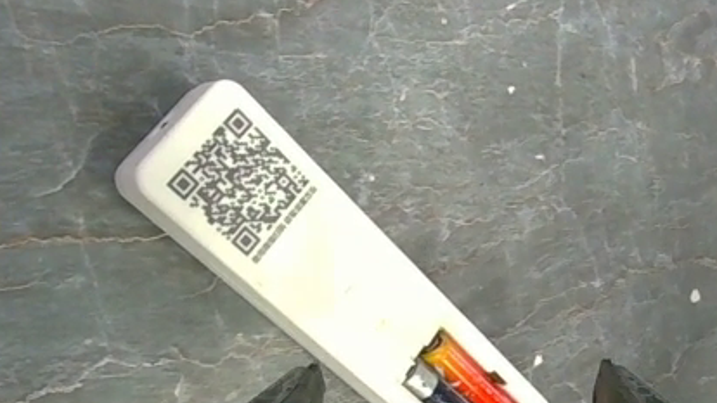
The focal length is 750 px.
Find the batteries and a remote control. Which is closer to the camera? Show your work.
Batteries: at (470, 388), depth: about 23.0 cm
Remote control: at (314, 270), depth: about 19.1 cm
Compare the depths: 19.1 < 23.0
Closer to the camera: remote control
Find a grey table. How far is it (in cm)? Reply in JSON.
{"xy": [591, 83], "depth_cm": 27.9}
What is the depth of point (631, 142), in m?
0.296
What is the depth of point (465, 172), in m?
0.245
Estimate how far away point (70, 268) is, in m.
0.175
